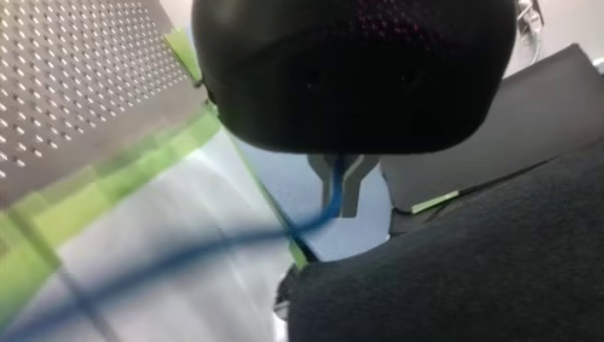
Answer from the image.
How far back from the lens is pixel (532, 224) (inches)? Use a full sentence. In this image, the depth of pixel (532, 224) is roughly 23.6 in.
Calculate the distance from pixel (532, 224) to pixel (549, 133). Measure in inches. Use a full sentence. In the real scene, pixel (532, 224) and pixel (549, 133) are separated by 23.2 in, point to point.
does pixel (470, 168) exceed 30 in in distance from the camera yep
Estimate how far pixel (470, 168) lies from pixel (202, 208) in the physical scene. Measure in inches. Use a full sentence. Between pixel (202, 208) and pixel (470, 168), the distance is 32.5 in.
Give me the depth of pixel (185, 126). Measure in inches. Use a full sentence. From the viewpoint of this photo, pixel (185, 126) is 22.9 in away.
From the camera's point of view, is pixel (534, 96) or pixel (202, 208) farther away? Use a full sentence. Between pixel (534, 96) and pixel (202, 208), the one that lies farther from the camera is pixel (534, 96).
